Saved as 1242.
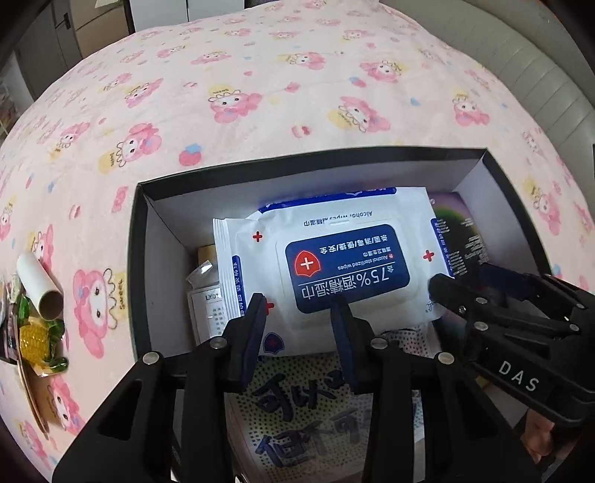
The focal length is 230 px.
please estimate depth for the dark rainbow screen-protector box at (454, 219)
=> 189 mm
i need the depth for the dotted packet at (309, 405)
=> 119 mm
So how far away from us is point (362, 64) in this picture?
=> 332 mm
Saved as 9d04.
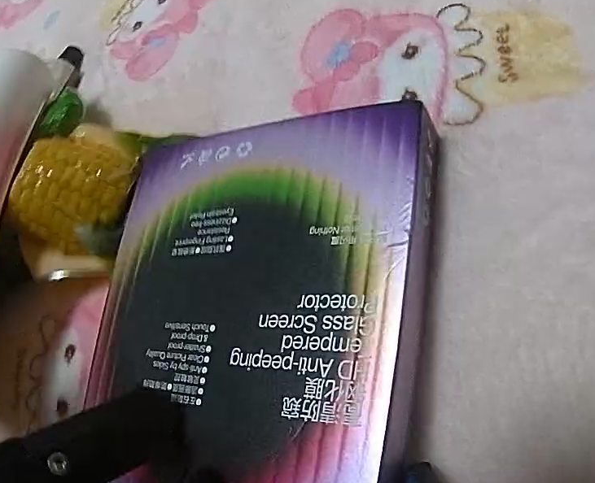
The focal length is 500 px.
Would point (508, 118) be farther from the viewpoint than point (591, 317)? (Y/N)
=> Y
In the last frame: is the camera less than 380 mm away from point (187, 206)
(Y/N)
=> Y
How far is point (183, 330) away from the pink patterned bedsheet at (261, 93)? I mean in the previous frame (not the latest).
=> 317 mm
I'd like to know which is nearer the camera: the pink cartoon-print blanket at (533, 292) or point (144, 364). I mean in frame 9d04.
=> the pink cartoon-print blanket at (533, 292)
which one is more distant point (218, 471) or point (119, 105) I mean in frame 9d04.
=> point (119, 105)
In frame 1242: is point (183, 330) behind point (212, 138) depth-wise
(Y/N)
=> N
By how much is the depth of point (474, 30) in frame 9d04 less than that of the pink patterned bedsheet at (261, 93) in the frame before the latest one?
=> 124 mm
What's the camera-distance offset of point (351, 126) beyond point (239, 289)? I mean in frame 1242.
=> 132 mm
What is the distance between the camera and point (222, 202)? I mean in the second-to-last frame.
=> 134 mm
